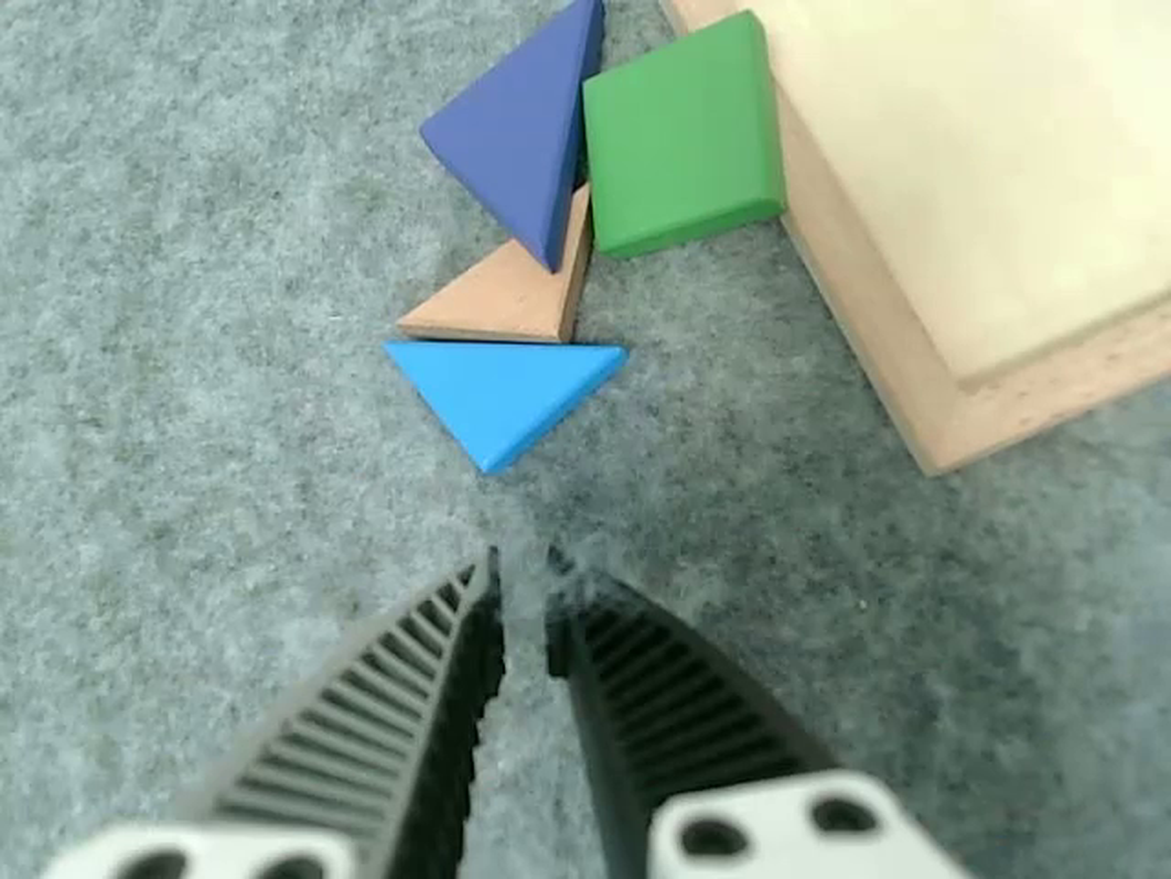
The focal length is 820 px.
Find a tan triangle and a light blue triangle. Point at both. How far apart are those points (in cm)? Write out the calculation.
Tan triangle: at (522, 295), depth ≈ 16.0 cm
Light blue triangle: at (504, 389), depth ≈ 15.7 cm
Offset in the image plane ≈ 1.9 cm
Depth offset = 16.0 - 15.7 = 0.3 cm
Straight-line distance = sqrt(offset in the image plane^2 + depth offset^2) = sqrt(1.9^2 + 0.3^2) = 1.9 cm
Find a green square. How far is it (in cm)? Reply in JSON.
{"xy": [681, 134], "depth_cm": 15.1}
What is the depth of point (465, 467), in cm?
16.5
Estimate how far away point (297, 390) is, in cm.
17.9
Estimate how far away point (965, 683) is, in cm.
13.5
